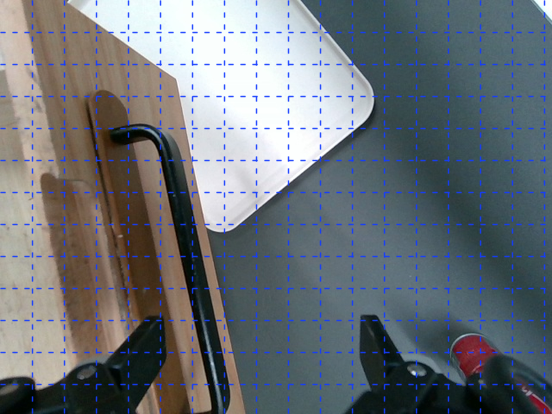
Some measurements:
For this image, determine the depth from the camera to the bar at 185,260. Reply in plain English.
It's 0.167 m away.
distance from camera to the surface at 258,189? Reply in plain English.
0.431 m.
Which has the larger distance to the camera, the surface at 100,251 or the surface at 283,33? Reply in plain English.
Farther: the surface at 283,33
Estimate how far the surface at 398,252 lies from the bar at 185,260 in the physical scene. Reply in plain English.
0.308 m or so.
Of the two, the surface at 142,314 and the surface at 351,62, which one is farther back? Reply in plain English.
the surface at 351,62
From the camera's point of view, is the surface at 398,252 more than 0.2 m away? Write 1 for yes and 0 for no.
1
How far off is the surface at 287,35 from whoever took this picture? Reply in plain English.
0.409 m from the camera.
